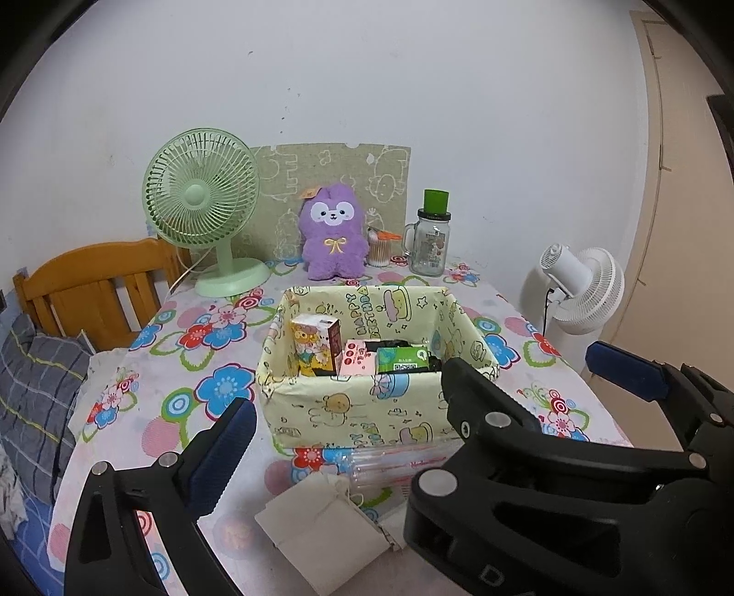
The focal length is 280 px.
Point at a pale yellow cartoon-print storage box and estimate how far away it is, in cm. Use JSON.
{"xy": [380, 408], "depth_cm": 21.5}
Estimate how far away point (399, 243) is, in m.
0.681
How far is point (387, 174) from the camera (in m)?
0.612
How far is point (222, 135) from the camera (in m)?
0.333
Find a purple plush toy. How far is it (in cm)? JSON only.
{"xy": [332, 218], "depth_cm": 55.2}
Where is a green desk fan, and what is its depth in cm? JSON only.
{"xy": [202, 180], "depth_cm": 34.8}
